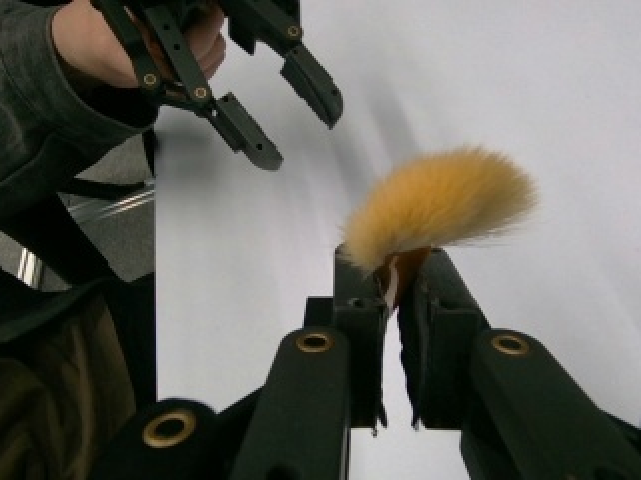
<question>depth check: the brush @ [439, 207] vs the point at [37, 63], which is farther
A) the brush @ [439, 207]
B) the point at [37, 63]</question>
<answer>B</answer>
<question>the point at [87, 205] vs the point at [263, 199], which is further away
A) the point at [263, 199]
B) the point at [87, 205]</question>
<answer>B</answer>
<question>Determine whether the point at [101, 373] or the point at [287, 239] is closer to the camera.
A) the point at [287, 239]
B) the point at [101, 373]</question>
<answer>A</answer>
